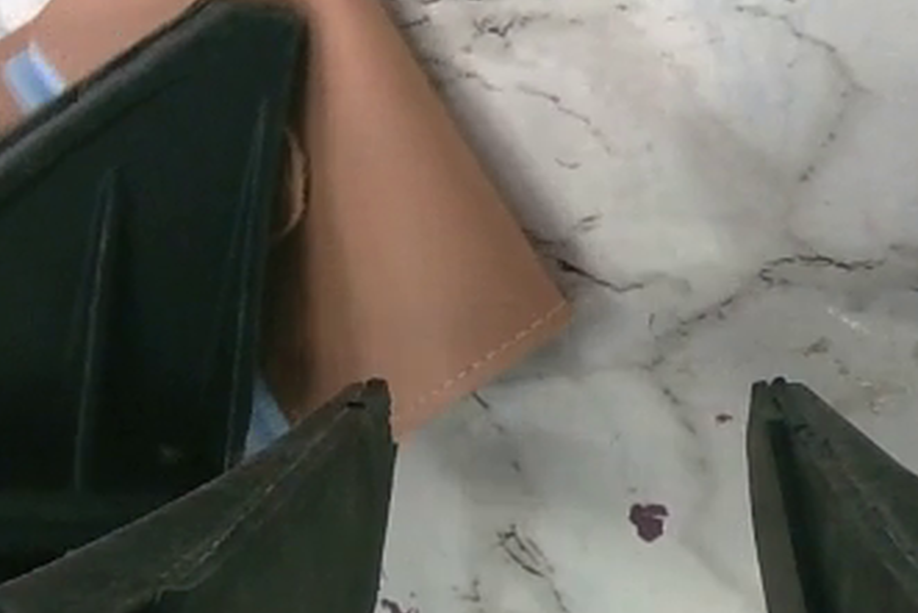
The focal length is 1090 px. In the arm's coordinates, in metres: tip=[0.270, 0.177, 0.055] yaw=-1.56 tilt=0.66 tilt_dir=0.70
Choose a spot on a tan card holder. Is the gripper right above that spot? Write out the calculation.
Tan card holder: at (409, 278)
Where the gripper would land: (698, 294)
Offset right in the picture ≈ -0.047 m
Offset up in the picture ≈ 0.002 m
Picture right, in the arm's axes = (cos(yaw), sin(yaw)) = (cos(-1.56), sin(-1.56)) = (0.011, -1.000)
Picture up, in the arm's axes = (-sin(yaw), cos(yaw)) = (1.000, 0.011)
Move = offset right * picture right + offset up * picture up = -0.047 * (0.011, -1.000) + 0.002 * (1.000, 0.011) = (0.001, 0.047) m
New position = tip + move = (0.270, 0.177) + (0.001, 0.047) = (0.271, 0.224) m
Distance to move = sqrt(0.001^2 + 0.047^2) = 0.047 m
Lined up (within 0.02 m)? 0.047 >= 0.02, so no
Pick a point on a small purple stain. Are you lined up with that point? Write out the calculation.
Small purple stain: at (644, 514)
Where the gripper would land: (698, 294)
Offset right in the picture ≈ -0.012 m
Offset up in the picture ≈ -0.049 m
Picture right, in the arm's axes = (cos(yaw), sin(yaw)) = (cos(-1.56), sin(-1.56)) = (0.011, -1.000)
Picture up, in the arm's axes = (-sin(yaw), cos(yaw)) = (1.000, 0.011)
Move = offset right * picture right + offset up * picture up = -0.012 * (0.011, -1.000) + (-0.049) * (1.000, 0.011) = (-0.049, 0.011) m
New position = tip + move = (0.270, 0.177) + (-0.049, 0.011) = (0.221, 0.188) m
Distance to move = sqrt((-0.049)^2 + 0.011^2) = 0.050 m
Lined up (within 0.02 m)? 0.050 >= 0.02, so no
